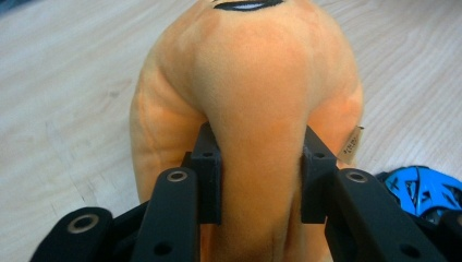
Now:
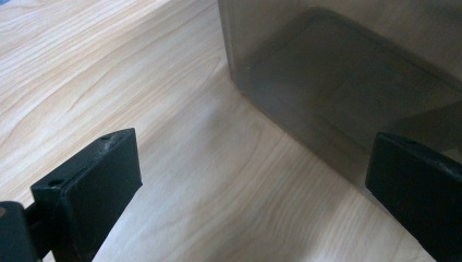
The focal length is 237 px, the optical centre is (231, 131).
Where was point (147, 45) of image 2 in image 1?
out of view
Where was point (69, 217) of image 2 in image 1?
on the gripper
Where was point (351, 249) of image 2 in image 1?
[422, 14]
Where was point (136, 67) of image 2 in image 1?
out of view
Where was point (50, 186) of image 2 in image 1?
on the gripper
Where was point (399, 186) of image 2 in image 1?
on the gripper
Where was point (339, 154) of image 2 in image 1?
out of view
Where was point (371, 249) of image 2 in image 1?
[432, 14]
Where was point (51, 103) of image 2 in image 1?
out of view
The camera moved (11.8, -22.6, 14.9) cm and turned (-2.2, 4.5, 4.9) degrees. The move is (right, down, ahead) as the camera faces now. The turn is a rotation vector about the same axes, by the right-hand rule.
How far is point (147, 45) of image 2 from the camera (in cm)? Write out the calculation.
In image 1: out of view, so can't triangulate
Depth by eye: about 19.4 cm
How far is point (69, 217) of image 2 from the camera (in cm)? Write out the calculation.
In image 1: it moves with the camera, so can't triangulate
Depth by eye: about 5.6 cm
